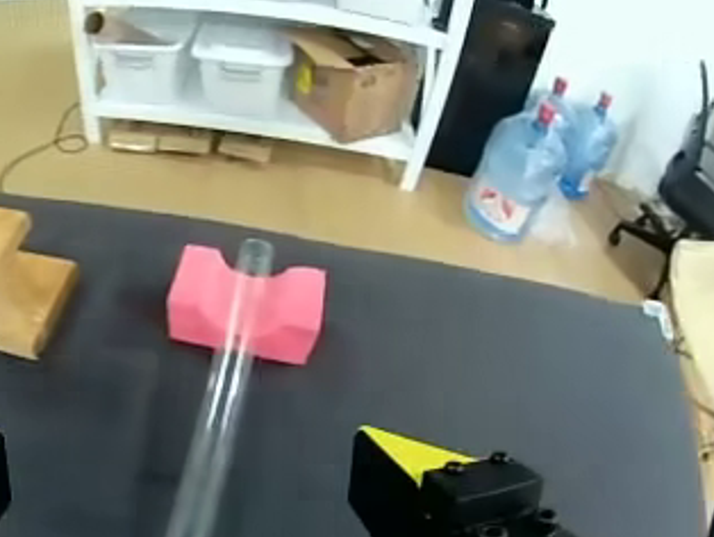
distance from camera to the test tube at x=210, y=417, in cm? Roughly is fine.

24 cm

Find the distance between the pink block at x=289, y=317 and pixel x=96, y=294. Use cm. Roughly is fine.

12 cm

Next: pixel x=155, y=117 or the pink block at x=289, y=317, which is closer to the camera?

the pink block at x=289, y=317

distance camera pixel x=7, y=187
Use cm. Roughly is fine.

125 cm

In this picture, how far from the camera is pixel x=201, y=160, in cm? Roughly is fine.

154 cm

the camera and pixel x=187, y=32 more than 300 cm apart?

no

